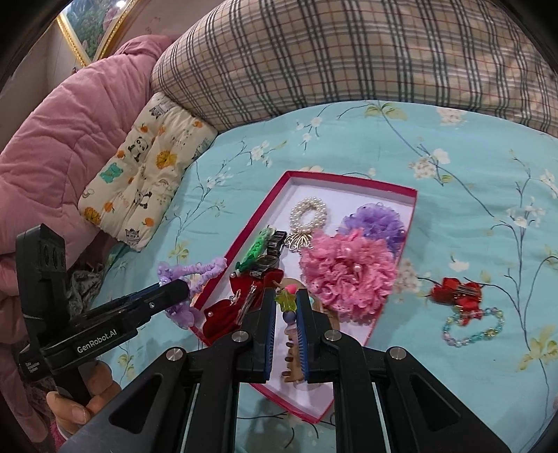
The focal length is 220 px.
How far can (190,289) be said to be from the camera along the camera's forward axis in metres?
0.175

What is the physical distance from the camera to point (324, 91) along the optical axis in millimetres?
364

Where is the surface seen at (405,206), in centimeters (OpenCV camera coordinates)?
(16.1, -4.3, 25.0)

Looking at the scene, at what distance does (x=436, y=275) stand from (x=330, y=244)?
5.31 inches

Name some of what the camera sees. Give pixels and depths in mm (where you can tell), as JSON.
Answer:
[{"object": "green star", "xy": [286, 302]}, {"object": "pink quilt", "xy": [52, 146]}, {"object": "red-rimmed box", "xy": [352, 184], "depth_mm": 287}, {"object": "panda pillow", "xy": [146, 167], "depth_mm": 500}, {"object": "pale bead bracelet", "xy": [472, 325]}, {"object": "red hair clip", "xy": [457, 291], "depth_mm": 163}]

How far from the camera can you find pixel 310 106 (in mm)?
399

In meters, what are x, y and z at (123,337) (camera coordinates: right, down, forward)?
(-0.098, 0.061, 0.095)

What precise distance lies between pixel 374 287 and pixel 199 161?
1.710ft

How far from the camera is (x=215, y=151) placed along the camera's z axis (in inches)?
19.83

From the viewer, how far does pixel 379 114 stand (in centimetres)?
31.0

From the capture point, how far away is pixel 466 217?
20.4 cm

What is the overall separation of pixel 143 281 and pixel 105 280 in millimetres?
226

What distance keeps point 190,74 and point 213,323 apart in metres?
0.578

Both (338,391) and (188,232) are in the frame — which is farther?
(188,232)

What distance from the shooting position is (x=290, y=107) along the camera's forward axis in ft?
1.422

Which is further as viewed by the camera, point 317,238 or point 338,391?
point 317,238

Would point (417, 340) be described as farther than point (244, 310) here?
No

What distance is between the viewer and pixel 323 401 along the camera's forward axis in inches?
6.54
